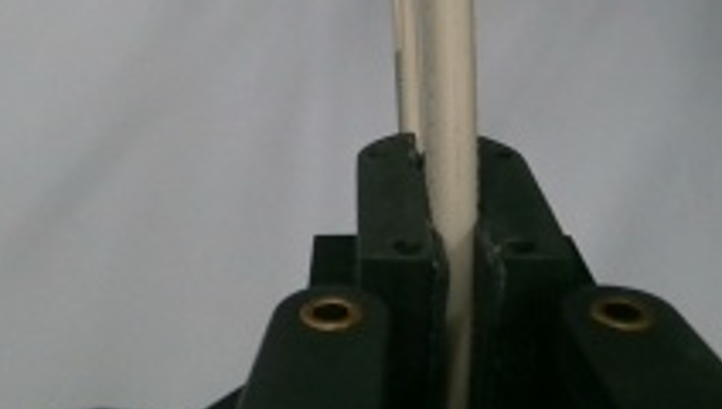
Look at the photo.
1. The surface at (597, 124) — depth? In centimeters, please.
28.9
2. how far is it the surface at (652, 155) to the surface at (475, 400)
In centimeters, please.
22.0
3. From the camera's point of view, is the surface at (137, 233) more than 43 centimetres away?
no
